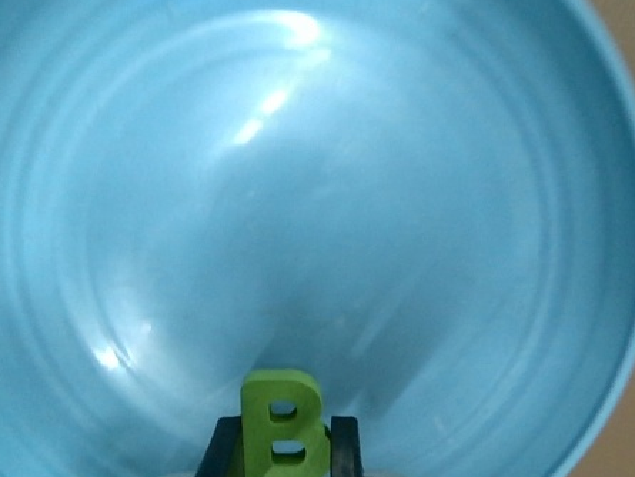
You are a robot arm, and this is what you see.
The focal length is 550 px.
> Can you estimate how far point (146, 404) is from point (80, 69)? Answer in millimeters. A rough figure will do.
99
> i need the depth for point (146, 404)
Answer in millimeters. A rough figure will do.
169
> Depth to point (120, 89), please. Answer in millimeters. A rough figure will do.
154
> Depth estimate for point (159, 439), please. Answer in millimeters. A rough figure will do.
170
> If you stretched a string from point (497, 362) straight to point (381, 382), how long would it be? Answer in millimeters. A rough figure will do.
37
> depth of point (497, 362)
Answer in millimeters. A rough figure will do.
171
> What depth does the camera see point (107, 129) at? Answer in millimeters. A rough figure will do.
156
